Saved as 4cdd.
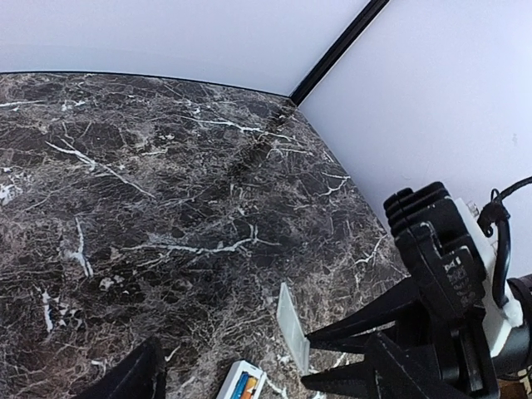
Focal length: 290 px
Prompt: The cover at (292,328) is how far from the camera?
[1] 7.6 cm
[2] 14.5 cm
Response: [2] 14.5 cm

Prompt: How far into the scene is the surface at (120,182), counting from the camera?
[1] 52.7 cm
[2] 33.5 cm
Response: [2] 33.5 cm

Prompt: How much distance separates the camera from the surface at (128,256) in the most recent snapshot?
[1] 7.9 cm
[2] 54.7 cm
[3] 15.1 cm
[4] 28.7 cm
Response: [4] 28.7 cm

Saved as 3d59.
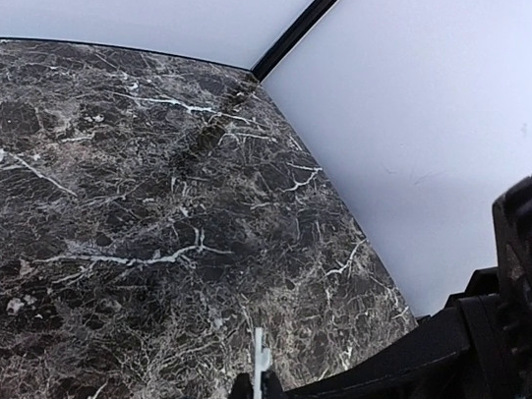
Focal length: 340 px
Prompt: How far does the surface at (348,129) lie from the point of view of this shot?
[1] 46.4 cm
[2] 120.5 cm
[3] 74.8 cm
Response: [3] 74.8 cm

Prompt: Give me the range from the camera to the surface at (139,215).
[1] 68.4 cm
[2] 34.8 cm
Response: [2] 34.8 cm

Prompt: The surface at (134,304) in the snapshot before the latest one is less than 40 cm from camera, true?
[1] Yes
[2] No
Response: [1] Yes

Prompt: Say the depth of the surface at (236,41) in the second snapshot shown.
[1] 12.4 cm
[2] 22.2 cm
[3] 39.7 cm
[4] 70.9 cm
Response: [4] 70.9 cm

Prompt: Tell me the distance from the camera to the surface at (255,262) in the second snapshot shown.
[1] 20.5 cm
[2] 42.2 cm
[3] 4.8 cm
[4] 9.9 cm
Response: [2] 42.2 cm

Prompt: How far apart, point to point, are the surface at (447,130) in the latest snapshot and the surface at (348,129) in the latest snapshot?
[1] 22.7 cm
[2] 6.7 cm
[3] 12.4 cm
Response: [1] 22.7 cm

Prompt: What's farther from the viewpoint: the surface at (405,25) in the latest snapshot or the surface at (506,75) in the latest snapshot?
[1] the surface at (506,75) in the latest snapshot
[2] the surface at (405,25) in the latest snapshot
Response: [2] the surface at (405,25) in the latest snapshot

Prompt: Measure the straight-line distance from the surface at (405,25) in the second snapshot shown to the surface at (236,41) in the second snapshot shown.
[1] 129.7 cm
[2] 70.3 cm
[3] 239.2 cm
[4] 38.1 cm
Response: [4] 38.1 cm

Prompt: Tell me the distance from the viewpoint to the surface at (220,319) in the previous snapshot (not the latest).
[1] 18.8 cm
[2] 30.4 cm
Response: [2] 30.4 cm

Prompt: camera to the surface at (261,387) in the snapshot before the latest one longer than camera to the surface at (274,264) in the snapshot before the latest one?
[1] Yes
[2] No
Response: [2] No

